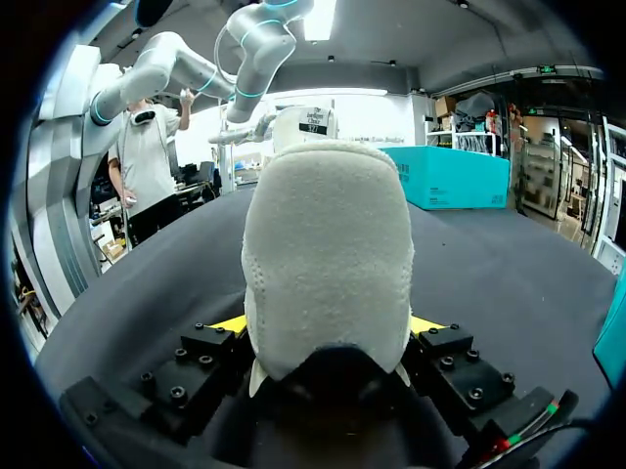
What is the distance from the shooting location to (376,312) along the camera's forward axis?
63 mm

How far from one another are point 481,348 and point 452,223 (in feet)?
0.91

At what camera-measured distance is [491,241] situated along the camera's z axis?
246 millimetres

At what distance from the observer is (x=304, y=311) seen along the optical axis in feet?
0.20

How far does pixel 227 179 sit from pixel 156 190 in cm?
122.5

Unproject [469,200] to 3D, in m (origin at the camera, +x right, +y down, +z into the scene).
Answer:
(0.341, -0.095, 0.404)

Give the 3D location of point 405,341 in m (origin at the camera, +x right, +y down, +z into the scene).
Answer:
(0.030, 0.040, 0.070)

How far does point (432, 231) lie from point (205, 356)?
0.33 m

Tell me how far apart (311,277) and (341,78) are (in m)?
5.38

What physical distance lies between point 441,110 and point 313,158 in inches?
210.27

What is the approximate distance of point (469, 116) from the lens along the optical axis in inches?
95.34

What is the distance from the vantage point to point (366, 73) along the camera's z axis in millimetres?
3716

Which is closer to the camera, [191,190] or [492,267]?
[492,267]

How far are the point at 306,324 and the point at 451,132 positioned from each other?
4.59m

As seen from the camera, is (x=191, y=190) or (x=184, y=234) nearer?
(x=184, y=234)

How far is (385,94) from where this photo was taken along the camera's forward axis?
4020mm

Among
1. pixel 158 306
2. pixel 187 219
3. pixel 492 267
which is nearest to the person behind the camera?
pixel 158 306

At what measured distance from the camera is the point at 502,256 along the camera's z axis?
0.20 m

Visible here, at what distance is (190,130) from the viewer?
3.78 metres

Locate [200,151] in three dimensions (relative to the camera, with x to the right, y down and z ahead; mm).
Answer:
(-3145, -2169, 3981)

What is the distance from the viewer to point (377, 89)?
3913 millimetres

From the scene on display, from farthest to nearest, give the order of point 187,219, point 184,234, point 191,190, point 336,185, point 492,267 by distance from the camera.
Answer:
point 191,190, point 187,219, point 184,234, point 492,267, point 336,185

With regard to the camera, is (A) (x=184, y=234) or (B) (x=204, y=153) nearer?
(A) (x=184, y=234)
